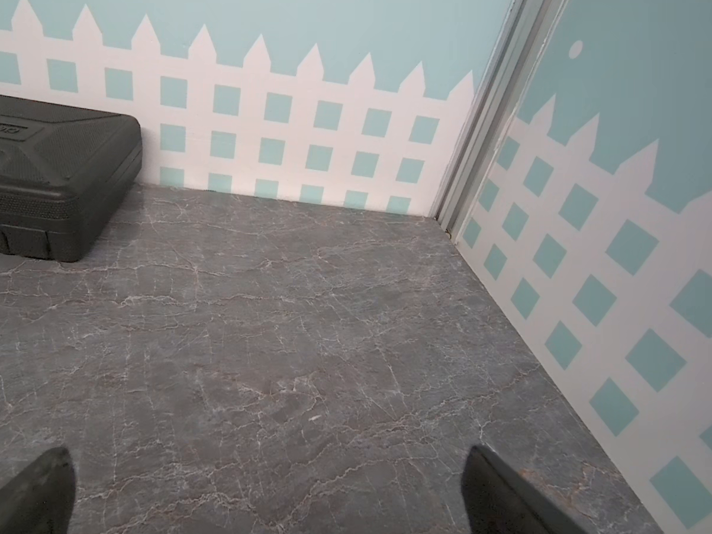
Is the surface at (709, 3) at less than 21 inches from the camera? yes
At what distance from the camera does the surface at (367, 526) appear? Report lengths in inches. 8.5 inches
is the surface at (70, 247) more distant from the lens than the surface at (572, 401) no
